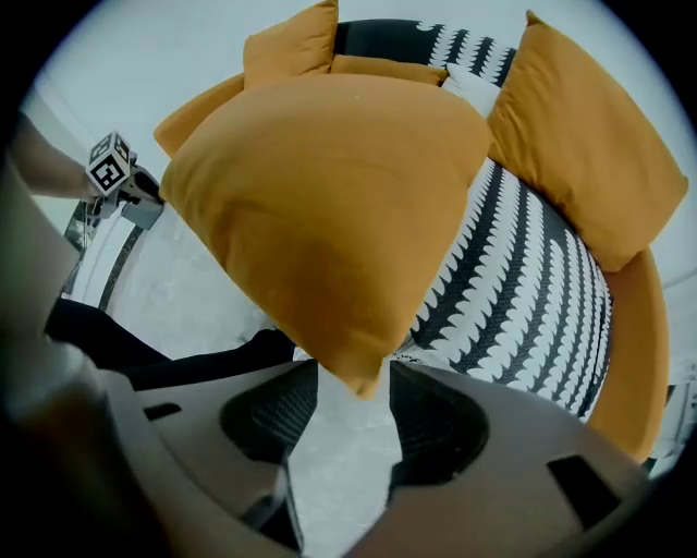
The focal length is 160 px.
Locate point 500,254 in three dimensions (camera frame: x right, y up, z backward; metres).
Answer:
(0.199, 0.033, -0.174)

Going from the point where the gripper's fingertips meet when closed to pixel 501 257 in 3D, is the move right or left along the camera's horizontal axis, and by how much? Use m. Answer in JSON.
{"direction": "right", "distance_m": 0.207}

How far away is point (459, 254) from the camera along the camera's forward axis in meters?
0.180

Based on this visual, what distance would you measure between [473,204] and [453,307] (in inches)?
6.21

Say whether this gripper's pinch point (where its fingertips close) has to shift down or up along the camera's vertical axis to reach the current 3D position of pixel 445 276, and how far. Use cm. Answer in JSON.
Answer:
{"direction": "up", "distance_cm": 5.7}

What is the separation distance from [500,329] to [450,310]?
2.95 inches

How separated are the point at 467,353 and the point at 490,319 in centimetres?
4.9

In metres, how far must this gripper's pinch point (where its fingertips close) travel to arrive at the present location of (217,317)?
0.530

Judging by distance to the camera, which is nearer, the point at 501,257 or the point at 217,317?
the point at 501,257

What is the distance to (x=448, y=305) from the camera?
172mm

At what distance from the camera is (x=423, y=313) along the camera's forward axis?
0.175 metres

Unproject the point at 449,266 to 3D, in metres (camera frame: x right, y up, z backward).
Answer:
(0.117, 0.016, -0.179)

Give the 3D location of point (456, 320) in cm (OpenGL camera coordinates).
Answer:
(12.1, -4.8, -16.7)

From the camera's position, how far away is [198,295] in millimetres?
455

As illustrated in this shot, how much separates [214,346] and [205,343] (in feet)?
0.140

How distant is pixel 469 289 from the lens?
0.170 meters

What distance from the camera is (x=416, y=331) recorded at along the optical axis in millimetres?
176

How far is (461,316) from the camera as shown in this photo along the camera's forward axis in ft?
0.548

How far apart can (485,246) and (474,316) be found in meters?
0.093

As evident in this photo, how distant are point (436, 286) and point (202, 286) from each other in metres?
0.683

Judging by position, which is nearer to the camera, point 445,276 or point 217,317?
point 445,276

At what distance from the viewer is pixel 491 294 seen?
0.539 feet

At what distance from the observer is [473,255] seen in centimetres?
17.7
